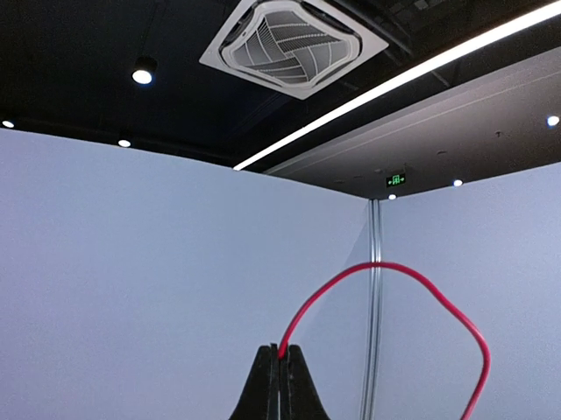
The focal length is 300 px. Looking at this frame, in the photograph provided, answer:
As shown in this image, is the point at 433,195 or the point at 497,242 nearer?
the point at 497,242

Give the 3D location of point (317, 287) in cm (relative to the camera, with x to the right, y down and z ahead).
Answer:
(10.8, 22.1, 78.3)

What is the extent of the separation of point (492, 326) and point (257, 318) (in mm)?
590

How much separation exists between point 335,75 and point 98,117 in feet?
9.620

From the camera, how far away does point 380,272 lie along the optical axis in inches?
35.61

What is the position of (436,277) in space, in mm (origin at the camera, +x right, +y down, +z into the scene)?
(443, 200, 735)

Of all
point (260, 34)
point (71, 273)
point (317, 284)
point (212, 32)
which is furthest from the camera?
point (212, 32)

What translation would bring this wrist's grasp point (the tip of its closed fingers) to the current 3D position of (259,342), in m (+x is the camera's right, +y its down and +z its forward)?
(-0.045, 0.275, 0.570)

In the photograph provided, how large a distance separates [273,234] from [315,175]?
3348 millimetres

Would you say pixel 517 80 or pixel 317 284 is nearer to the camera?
pixel 317 284

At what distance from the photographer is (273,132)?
3.555 m

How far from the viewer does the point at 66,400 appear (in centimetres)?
40.4

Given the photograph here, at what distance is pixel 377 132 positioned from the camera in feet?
8.966

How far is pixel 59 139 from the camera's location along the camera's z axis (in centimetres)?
48.1

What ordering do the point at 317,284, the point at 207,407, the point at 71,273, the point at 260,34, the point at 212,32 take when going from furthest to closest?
the point at 212,32 → the point at 260,34 → the point at 317,284 → the point at 207,407 → the point at 71,273

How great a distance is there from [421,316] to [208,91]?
282.4 cm

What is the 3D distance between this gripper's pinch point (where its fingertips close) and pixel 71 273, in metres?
0.550

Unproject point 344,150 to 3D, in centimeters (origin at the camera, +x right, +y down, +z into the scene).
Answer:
(74.0, -60.6, 320.0)

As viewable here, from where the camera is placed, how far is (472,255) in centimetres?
65.6

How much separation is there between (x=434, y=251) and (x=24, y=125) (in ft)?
14.059

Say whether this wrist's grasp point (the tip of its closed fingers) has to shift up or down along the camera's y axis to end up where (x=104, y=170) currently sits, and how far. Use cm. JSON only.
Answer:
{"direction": "up", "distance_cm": 12.4}

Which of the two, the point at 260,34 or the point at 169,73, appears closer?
the point at 260,34

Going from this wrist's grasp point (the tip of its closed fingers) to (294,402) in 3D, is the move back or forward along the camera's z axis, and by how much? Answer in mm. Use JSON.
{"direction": "back", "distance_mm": 31}

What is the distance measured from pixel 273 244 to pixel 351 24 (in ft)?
4.780

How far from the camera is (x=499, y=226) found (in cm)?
60.6

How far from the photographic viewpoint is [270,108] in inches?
116.48

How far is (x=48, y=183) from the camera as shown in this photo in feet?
1.521
